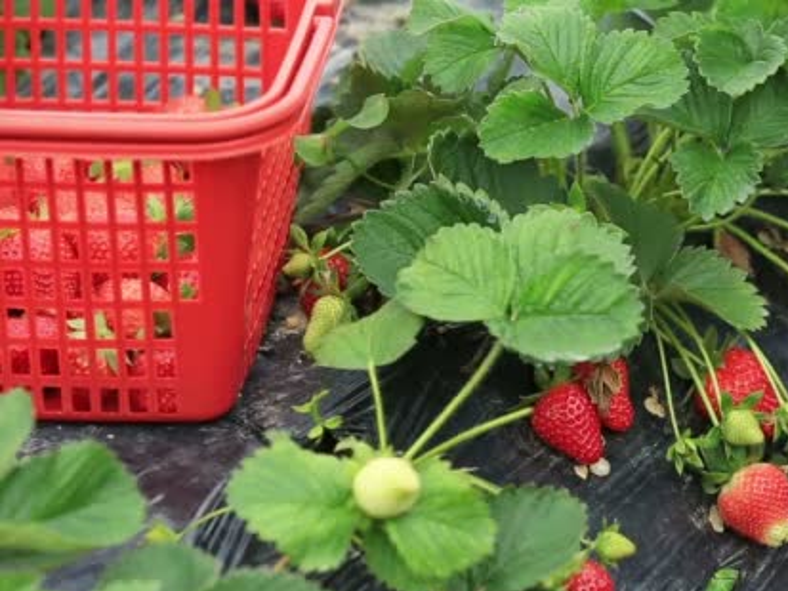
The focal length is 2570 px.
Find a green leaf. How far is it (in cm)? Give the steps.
Location: (413, 227)
Edges: (355, 258), (477, 193)
Size in the image = sqrt((477 - 355)^2 + (258 - 193)^2) = 138 px
Actual size: about 4.9 cm
Distance = focal length * actual size / size in the image = 2570 * 4.9 / 138 = 91.3 cm
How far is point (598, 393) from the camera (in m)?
0.947
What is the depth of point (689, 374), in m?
0.987
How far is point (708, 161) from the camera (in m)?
0.955
